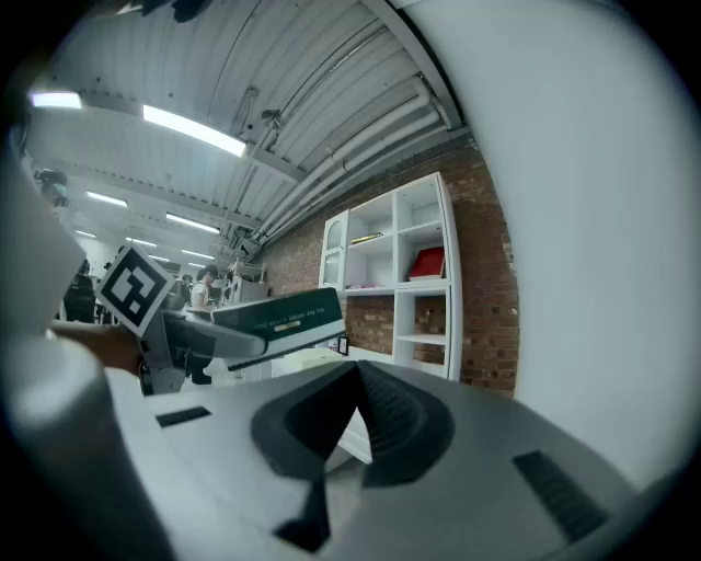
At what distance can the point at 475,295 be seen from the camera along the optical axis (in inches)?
32.87

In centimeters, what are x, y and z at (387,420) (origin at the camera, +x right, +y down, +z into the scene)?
(1.8, 7.5, 7.1)

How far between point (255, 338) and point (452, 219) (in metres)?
1.074

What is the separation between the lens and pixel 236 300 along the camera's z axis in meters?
2.668

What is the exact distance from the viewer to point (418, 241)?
0.994m

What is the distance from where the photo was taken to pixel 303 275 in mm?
2198

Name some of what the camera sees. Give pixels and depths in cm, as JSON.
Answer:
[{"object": "shelf", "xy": [400, 270], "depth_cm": 89.5}, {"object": "pack", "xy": [286, 320], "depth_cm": 18.7}]

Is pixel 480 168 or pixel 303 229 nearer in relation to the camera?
pixel 480 168

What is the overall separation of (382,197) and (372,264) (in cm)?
51.7

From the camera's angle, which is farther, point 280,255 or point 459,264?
point 280,255

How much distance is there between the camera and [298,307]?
0.198 m

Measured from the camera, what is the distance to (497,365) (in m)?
0.671

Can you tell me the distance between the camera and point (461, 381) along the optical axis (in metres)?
0.775

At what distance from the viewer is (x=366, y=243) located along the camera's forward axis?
1.103 m

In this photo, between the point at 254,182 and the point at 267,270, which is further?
the point at 267,270

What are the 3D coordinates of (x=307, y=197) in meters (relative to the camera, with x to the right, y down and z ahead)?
(-0.611, -1.066, 2.011)

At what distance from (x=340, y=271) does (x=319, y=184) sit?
1.258m

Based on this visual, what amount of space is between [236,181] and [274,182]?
69.8 centimetres
